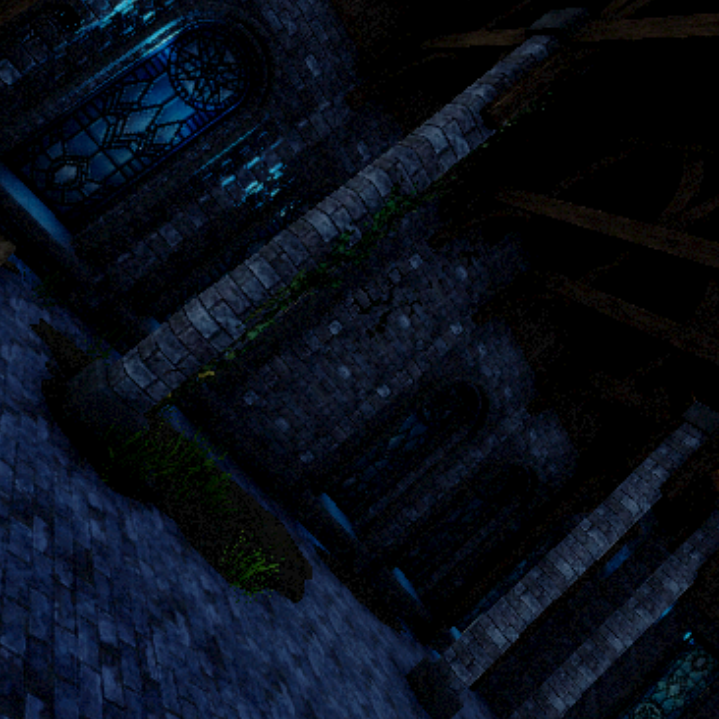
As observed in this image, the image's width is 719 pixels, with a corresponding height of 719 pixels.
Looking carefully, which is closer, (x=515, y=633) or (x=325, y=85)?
(x=325, y=85)

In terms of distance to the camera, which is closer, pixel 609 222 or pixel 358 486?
pixel 609 222

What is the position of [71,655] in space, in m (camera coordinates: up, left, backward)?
(-1.70, 1.66, -3.90)

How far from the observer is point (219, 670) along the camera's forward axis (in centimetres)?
538

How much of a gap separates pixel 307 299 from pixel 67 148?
4303mm

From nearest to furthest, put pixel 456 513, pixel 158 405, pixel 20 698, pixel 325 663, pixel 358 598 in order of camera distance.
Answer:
1. pixel 20 698
2. pixel 158 405
3. pixel 325 663
4. pixel 358 598
5. pixel 456 513

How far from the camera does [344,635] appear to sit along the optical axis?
9.70 m

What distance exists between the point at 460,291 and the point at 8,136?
7.92 metres

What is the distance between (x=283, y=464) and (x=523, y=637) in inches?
365

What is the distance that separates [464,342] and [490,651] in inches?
222

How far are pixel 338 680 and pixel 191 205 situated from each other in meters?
6.85

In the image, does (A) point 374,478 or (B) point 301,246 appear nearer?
(B) point 301,246

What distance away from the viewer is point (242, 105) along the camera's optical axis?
968cm

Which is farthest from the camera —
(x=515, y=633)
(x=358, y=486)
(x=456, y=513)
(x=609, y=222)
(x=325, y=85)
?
(x=456, y=513)

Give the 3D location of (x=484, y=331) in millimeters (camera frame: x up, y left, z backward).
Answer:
(645, -2645, -12999)

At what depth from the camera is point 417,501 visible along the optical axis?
1404cm

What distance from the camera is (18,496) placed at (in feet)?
15.2

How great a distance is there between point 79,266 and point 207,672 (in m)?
6.06

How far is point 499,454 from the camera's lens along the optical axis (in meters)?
14.6

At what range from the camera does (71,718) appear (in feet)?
11.6

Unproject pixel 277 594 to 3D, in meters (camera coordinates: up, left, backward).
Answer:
(-2.93, 1.00, -8.28)

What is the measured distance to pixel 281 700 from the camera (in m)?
6.05

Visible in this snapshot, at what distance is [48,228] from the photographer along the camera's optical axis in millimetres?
8749
